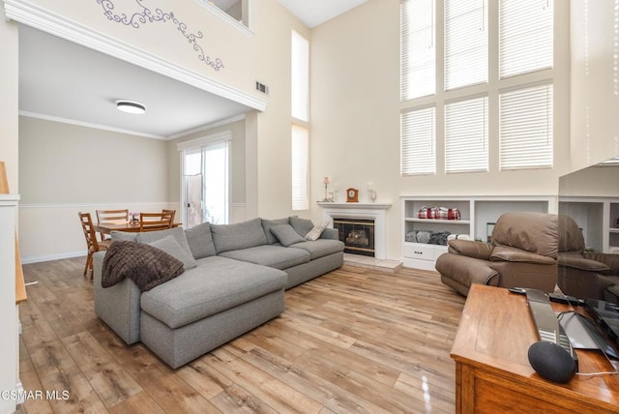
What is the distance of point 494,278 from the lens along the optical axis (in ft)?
8.11

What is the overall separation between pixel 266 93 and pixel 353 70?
1.83 m

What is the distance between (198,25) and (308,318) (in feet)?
13.0

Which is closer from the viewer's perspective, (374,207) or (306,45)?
(374,207)

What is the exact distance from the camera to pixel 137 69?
3107mm

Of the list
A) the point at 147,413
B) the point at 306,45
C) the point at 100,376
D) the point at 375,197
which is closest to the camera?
the point at 147,413

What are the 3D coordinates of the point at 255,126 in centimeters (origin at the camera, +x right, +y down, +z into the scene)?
(-94, -141, 452)

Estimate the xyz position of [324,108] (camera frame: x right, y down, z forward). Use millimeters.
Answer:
(318, -2080, 5480)

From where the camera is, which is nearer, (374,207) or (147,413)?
(147,413)

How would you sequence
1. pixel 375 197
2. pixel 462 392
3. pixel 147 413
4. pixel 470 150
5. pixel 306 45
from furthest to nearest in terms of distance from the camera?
pixel 306 45, pixel 375 197, pixel 470 150, pixel 147 413, pixel 462 392

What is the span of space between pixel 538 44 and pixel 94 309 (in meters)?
6.21

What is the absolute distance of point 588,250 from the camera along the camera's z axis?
116 centimetres

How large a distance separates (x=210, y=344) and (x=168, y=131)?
5730 millimetres

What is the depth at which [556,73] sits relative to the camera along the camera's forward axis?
3.38 metres

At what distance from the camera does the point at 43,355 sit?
1864mm

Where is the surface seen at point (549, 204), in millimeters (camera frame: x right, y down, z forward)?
(3140, -32, 3379)

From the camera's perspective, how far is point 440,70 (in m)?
4.20

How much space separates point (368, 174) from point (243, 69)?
9.18 ft

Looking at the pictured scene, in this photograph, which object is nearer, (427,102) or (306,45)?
(427,102)

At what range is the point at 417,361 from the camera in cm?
179

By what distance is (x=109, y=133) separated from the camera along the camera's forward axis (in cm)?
570

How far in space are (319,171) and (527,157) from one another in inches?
135

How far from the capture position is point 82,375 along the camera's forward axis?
1.65 metres
